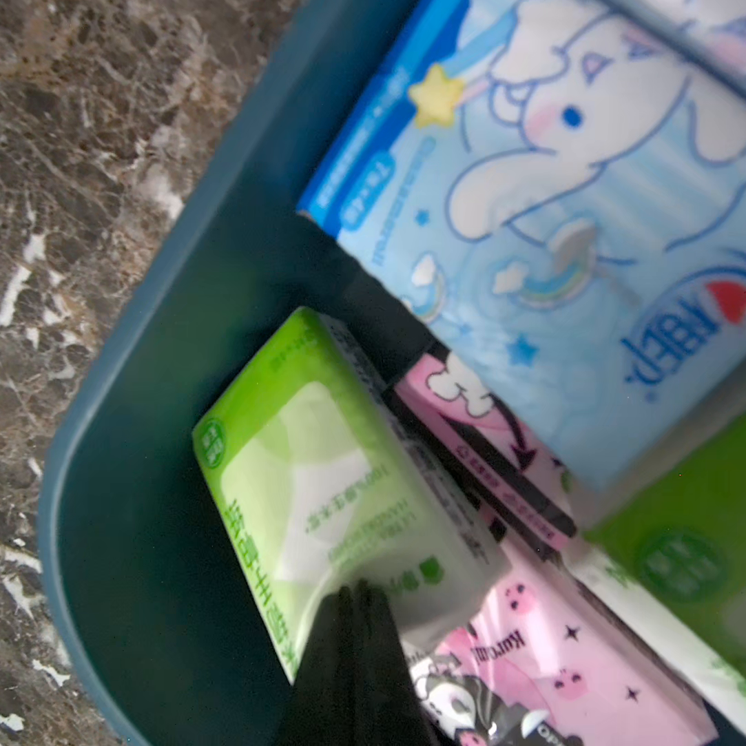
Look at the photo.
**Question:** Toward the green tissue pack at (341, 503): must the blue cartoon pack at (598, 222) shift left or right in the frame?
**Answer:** left

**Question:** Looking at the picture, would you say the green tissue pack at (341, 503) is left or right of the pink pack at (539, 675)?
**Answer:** left

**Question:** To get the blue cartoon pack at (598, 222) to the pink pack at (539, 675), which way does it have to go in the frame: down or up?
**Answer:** down

